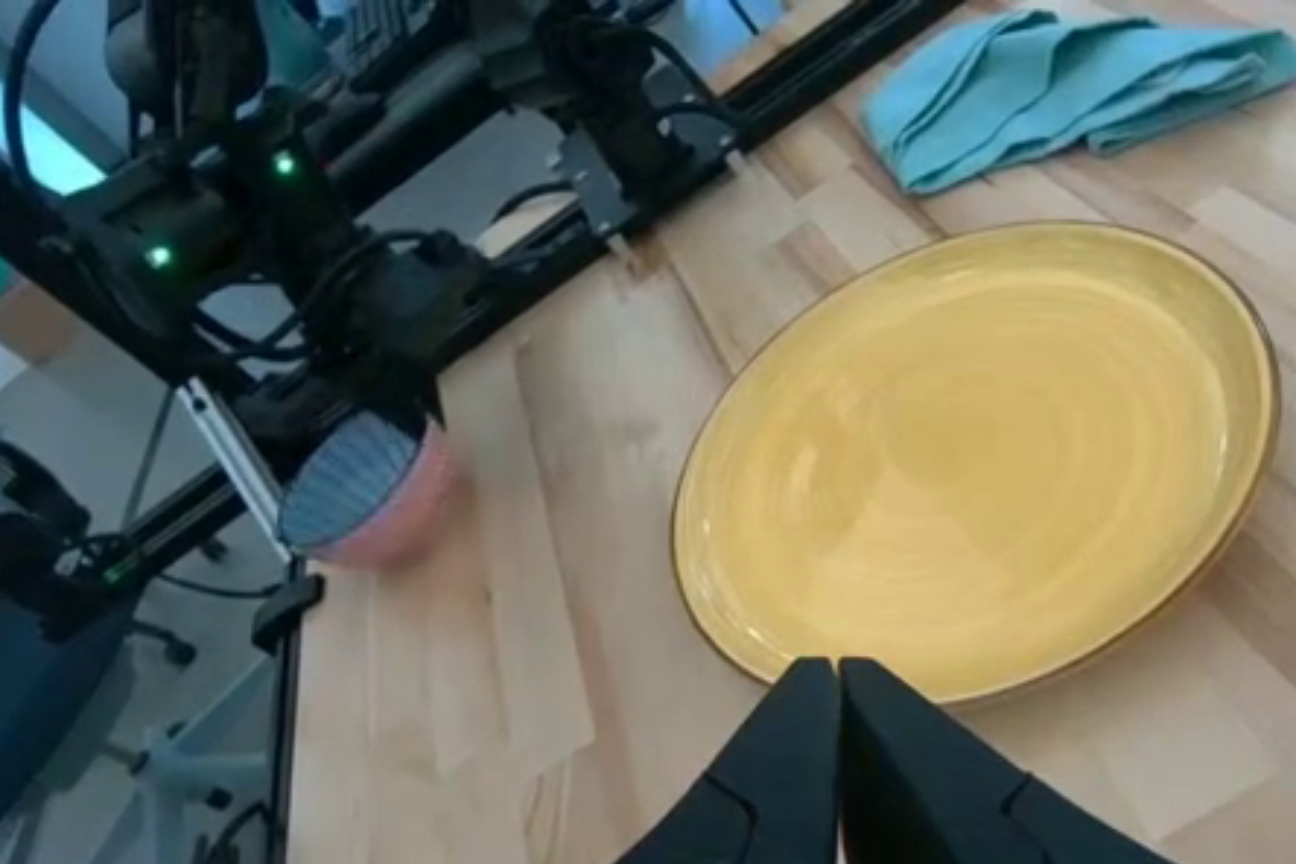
Now find how far the bowl near (369, 480) is from the plate near (979, 453). 38.3cm
Is the plate more than 10cm wide, edge to edge? yes
Which sits closer to the camera, the bowl or the plate, in this frame? the plate
